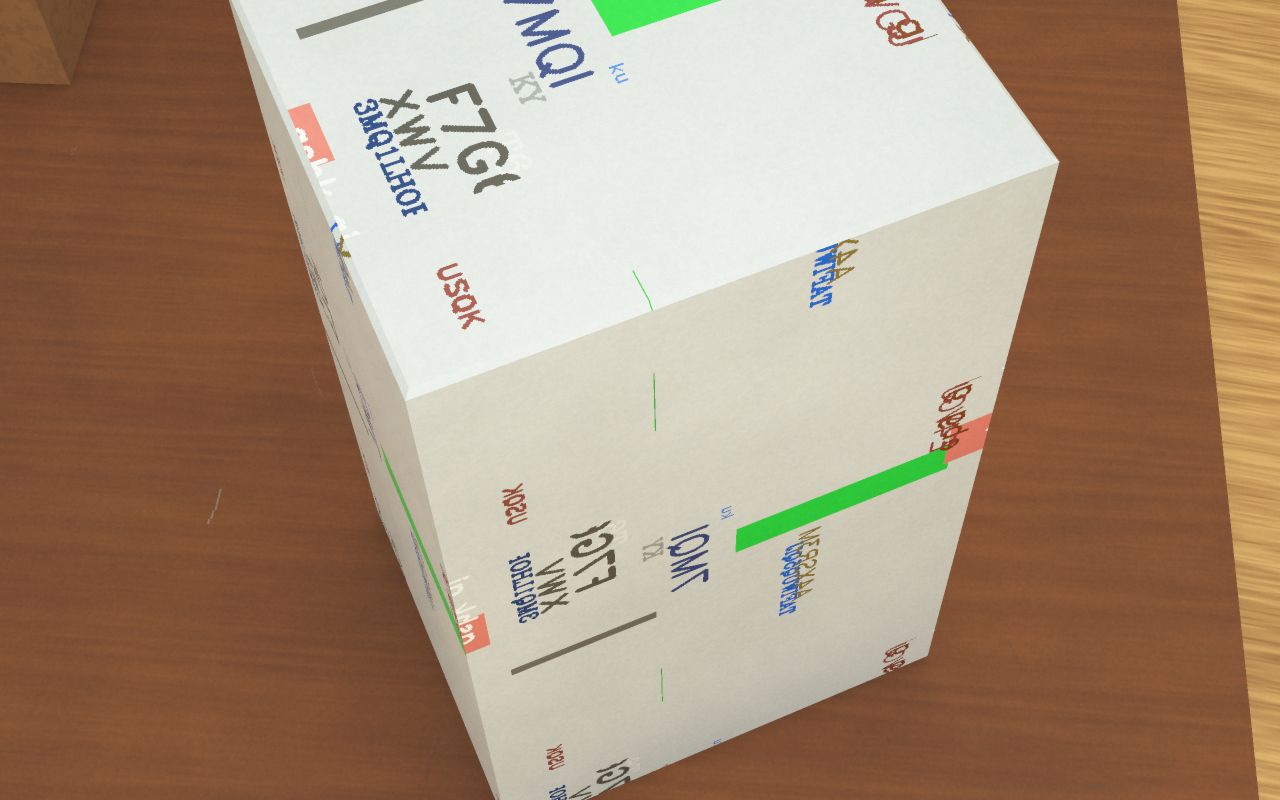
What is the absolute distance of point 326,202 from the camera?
0.656ft

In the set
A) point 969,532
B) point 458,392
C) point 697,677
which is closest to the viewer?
point 458,392

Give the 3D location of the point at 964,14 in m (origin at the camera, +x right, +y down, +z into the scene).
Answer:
(0.071, -0.084, 0.394)

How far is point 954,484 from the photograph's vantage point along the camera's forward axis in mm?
259

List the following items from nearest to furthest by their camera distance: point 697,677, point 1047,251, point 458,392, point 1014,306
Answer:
point 458,392 < point 1014,306 < point 697,677 < point 1047,251

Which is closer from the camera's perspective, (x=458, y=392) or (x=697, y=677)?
(x=458, y=392)

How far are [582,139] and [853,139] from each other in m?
0.03

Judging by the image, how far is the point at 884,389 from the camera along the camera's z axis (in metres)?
0.23

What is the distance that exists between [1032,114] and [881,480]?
0.511ft

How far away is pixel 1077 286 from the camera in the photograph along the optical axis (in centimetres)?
35.4

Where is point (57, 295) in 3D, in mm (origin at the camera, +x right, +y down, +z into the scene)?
(-115, -21, 358)

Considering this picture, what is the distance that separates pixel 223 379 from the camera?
0.35 metres

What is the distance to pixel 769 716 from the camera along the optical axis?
0.30 meters

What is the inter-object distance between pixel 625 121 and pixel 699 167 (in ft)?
0.04

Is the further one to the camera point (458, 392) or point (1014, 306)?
point (1014, 306)

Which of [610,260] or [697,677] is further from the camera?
[697,677]

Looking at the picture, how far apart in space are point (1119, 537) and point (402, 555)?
127 mm

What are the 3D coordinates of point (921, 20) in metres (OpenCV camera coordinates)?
(0.033, -0.045, 0.213)

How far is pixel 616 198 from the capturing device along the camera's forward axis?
0.654ft

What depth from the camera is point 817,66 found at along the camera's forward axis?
8.24 inches

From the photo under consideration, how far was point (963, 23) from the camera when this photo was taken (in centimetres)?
39.3
